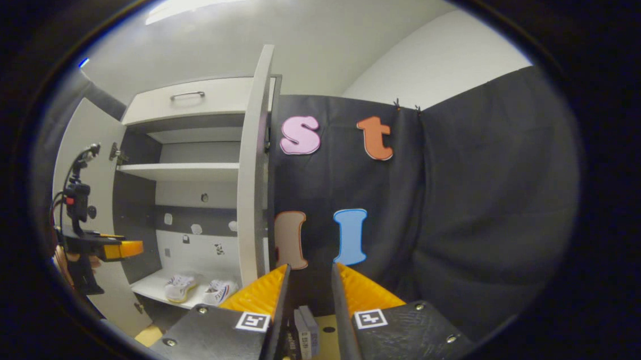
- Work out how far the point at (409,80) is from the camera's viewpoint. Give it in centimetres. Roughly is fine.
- Its depth is about 119 cm.
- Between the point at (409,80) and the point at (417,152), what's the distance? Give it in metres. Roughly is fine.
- Straight line: 0.88 m.
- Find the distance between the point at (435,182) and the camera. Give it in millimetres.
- About 805 mm.
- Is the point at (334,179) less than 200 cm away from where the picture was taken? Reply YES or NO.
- YES
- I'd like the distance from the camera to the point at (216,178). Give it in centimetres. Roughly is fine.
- 54 cm or so.
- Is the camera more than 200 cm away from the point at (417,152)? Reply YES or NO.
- NO
